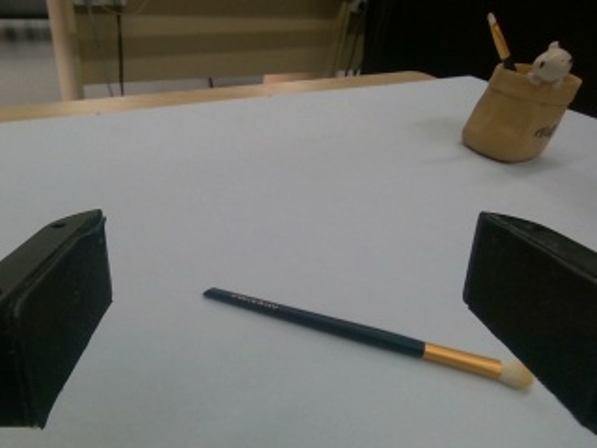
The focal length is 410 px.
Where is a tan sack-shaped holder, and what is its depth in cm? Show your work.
Position in the image: (519, 109)
Edges: (485, 91), (554, 129)
Apparent size = √((554 - 485)² + (129 - 91)²) = 79 px
Physical size ≈ 7.0 cm
Distance from the camera = focal length · physical size / apparent size = 410 · 7.0 / 79 = 36.3 cm
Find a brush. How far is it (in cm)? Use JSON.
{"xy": [508, 372], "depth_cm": 18.2}
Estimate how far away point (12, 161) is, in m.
0.300
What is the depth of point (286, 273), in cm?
23.1
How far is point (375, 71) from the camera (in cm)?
158.2
